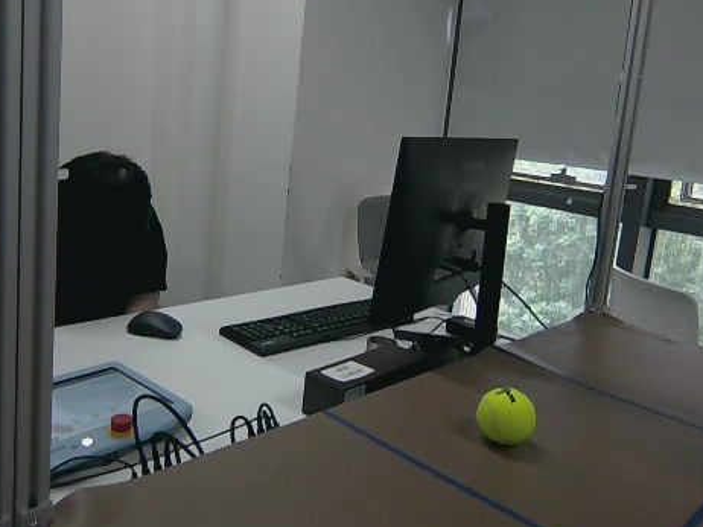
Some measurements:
The distance between the lens and the ball located at 505,412 is 844 mm.
Edge to edge, the ball located at 505,412 spans 68 mm.
